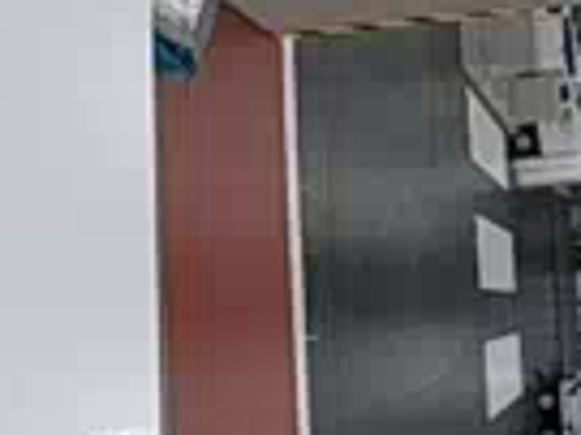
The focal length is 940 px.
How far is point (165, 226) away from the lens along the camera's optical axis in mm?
2462

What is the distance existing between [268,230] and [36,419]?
8.440ft

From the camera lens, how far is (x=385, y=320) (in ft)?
13.979

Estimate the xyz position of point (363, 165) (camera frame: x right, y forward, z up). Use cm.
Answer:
(33.5, 417.0, 22.8)

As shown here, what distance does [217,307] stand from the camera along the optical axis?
2708mm

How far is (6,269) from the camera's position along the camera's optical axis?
496 millimetres

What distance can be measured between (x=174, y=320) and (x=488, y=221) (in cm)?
509.5

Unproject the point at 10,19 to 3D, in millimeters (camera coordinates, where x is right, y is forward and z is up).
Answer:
(-135, 514, 100)

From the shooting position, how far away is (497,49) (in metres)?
7.145

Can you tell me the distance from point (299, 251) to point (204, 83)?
825 millimetres

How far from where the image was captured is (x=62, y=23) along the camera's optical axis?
0.554 m

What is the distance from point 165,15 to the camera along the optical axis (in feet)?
7.334

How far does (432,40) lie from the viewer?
5.875m

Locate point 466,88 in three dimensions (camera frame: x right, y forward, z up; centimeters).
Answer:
(132.2, 690.5, 96.9)

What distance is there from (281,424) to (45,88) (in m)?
2.626

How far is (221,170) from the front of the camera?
2.792 meters
